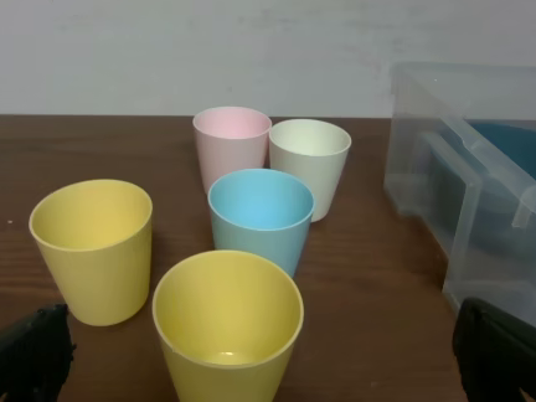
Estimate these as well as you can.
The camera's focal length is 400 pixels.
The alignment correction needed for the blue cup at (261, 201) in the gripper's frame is 5 mm right and 85 mm down.
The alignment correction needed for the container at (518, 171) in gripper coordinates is 162 mm right and 31 mm down.
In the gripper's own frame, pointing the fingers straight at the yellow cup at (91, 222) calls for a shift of 119 mm left and 85 mm down.
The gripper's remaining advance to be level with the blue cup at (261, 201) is 211 mm.
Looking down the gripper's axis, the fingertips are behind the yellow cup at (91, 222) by 178 mm.
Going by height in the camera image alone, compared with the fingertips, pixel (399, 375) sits lower.
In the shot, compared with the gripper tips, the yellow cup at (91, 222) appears higher.
